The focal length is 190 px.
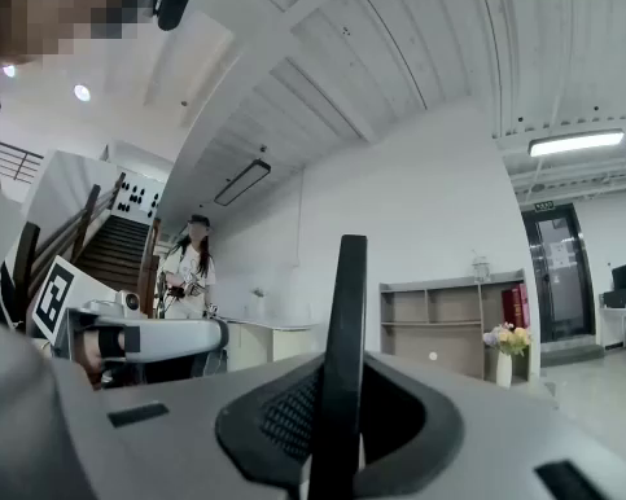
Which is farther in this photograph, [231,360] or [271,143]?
[271,143]

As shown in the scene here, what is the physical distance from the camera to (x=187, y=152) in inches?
76.10

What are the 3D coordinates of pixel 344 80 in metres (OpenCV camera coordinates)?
(0.209, -1.419, 1.337)

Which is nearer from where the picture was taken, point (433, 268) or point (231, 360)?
point (433, 268)

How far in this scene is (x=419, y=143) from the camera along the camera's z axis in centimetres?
138.9

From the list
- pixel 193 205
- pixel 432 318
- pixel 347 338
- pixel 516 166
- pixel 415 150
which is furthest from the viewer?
pixel 193 205

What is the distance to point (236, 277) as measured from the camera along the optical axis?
3.114 meters

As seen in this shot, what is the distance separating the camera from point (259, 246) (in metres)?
2.774

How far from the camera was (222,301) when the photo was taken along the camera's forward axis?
334.3 cm

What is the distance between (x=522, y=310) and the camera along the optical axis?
1.955 feet

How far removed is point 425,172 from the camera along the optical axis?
51.18 inches

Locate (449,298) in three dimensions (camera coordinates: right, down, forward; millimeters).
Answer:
(833, 302, 1007)

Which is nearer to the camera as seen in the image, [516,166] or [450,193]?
[450,193]

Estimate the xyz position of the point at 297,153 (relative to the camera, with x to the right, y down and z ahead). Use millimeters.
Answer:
(-212, -1182, 2292)

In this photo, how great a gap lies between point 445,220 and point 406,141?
2.792ft

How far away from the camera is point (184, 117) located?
198.0 cm

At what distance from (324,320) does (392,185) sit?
4.261 ft

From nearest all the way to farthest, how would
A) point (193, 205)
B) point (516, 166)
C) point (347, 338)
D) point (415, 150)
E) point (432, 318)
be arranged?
point (347, 338) < point (432, 318) < point (415, 150) < point (516, 166) < point (193, 205)

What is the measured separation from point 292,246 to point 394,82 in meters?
1.900

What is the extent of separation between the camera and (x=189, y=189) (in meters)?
3.083

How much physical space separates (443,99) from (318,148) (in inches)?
56.09

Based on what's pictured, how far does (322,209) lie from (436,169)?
3.795ft

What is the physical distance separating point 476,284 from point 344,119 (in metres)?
1.863
